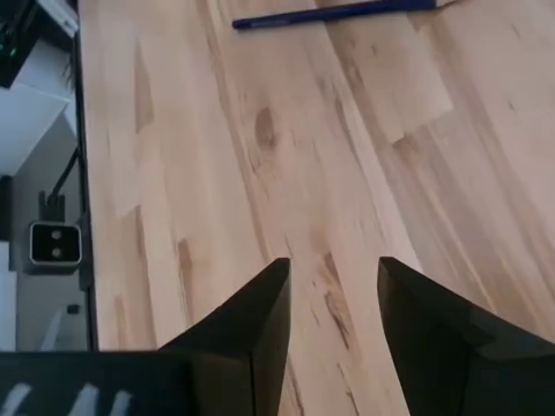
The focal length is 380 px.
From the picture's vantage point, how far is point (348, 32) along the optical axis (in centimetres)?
22.1

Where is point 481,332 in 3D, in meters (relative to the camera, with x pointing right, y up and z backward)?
(0.035, -0.021, -0.062)

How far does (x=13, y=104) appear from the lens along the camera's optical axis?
2933mm

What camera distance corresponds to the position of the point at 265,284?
0.279ft

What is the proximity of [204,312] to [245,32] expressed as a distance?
0.684 feet

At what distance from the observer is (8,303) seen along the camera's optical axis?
3.085 m

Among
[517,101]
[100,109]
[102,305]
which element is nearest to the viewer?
[517,101]

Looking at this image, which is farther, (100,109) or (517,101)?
(100,109)

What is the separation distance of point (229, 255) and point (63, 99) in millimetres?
3282

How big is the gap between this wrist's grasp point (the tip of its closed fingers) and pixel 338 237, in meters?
0.098

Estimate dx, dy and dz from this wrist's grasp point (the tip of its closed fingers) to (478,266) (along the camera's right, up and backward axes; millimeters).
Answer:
(68, -6, -47)

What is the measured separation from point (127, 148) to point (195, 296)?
7.26 inches

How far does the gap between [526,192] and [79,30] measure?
1.901ft

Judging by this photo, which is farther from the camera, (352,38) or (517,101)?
(352,38)

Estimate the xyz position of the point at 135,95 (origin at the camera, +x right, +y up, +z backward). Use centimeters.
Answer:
(-14.2, 11.4, -38.7)

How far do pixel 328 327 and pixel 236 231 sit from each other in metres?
0.094

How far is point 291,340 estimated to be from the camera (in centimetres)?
21.4

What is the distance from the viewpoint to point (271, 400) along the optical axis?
7.6 cm

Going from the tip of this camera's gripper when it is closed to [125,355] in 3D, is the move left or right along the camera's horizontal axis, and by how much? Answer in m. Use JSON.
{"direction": "left", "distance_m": 0.032}

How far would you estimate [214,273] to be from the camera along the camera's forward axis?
0.267 metres

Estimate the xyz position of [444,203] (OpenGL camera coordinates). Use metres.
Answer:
(0.077, 0.002, -0.169)

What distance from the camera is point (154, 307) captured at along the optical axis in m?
0.310

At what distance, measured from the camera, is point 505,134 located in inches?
6.13

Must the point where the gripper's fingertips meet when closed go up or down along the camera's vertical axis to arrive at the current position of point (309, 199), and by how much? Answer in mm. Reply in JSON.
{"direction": "up", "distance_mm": 24}

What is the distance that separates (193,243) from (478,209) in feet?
0.657

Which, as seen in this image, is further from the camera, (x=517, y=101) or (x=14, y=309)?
(x=14, y=309)

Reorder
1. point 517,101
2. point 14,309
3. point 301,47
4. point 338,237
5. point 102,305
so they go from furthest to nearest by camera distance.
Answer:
point 14,309 > point 102,305 > point 301,47 > point 338,237 > point 517,101
